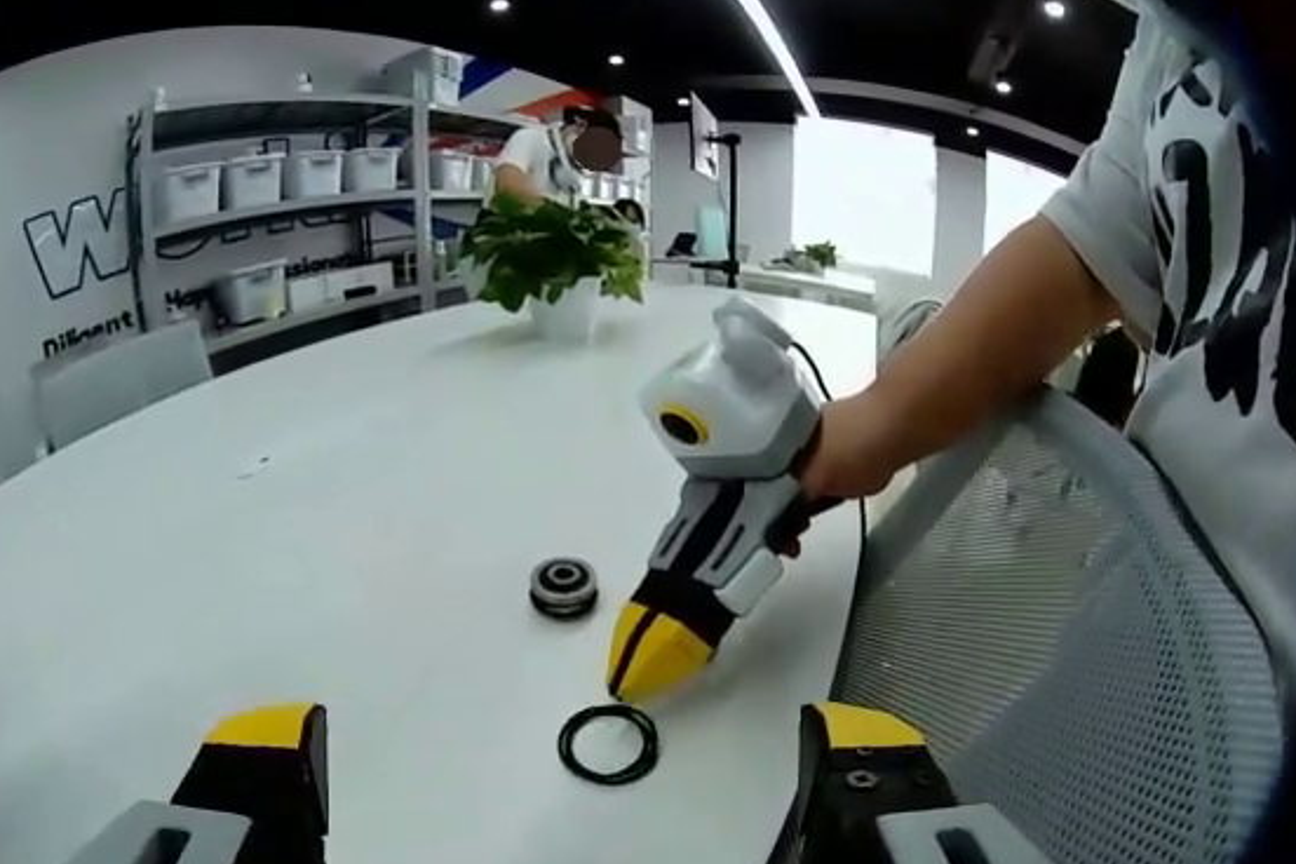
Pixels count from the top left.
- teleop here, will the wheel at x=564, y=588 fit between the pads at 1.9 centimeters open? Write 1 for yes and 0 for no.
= 0
